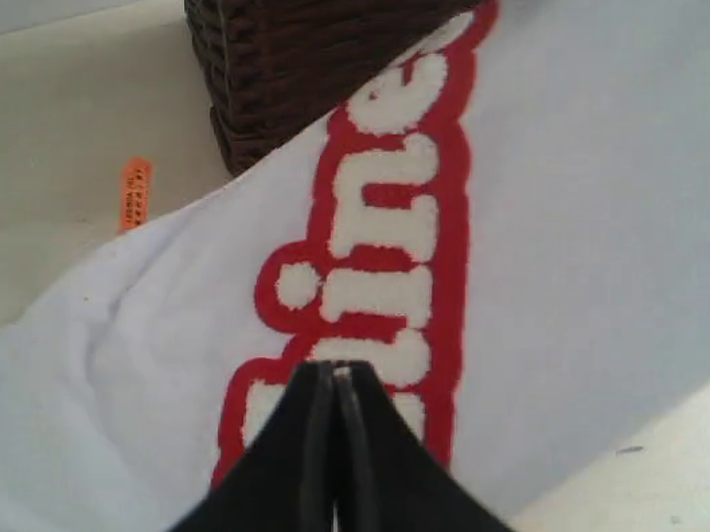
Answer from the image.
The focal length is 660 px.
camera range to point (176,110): 46.0 cm
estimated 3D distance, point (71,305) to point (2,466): 8.0 cm
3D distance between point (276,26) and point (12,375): 21.4 cm
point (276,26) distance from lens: 31.6 cm
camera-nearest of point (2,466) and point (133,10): point (2,466)
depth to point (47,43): 50.8 cm
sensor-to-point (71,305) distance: 33.6 cm
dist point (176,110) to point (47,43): 14.1 cm
